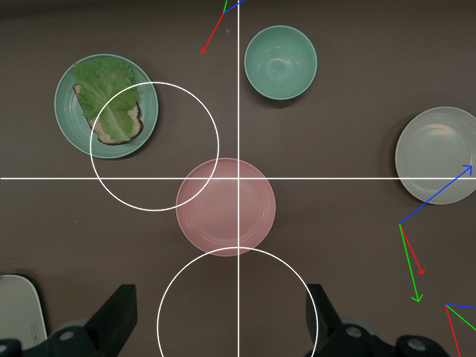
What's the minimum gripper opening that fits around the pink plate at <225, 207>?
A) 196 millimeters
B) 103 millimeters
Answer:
A
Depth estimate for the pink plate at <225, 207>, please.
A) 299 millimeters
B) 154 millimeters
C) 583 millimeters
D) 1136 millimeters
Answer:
C
